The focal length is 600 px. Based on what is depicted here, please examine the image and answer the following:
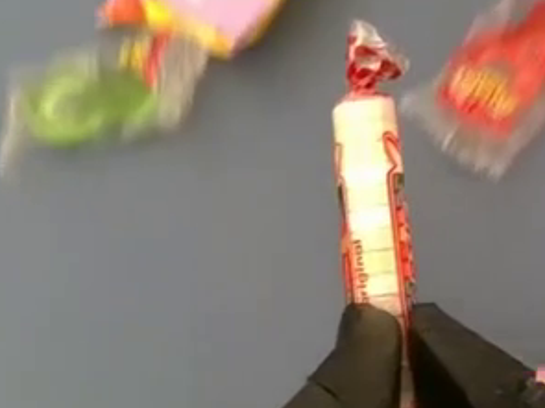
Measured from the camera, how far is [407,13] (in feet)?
0.588

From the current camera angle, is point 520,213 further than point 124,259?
No

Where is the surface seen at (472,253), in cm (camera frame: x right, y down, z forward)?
(5.3, 1.3, 15.2)

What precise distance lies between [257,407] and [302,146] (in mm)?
74

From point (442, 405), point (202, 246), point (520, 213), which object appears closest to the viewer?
point (442, 405)

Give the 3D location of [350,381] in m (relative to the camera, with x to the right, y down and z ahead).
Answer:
(0.010, 0.022, 0.072)

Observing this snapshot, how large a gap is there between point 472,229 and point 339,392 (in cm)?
9.7

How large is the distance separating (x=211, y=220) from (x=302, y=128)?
3.8 cm

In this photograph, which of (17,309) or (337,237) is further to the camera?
(17,309)

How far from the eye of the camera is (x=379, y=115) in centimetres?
10.9

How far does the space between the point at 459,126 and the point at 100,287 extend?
112mm

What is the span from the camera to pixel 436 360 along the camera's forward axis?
0.080 meters

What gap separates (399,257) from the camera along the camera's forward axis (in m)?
0.104

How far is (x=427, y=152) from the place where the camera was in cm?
16.4

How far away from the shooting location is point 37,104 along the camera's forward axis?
19.3cm

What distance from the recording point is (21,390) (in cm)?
17.7

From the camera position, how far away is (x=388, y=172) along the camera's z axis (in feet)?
0.352

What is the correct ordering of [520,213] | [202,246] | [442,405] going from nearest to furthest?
[442,405], [520,213], [202,246]

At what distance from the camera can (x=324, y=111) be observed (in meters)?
0.177

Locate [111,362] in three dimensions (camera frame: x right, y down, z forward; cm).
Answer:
(-4.4, 4.5, 17.2)

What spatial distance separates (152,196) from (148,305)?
0.033 m

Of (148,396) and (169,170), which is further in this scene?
(169,170)
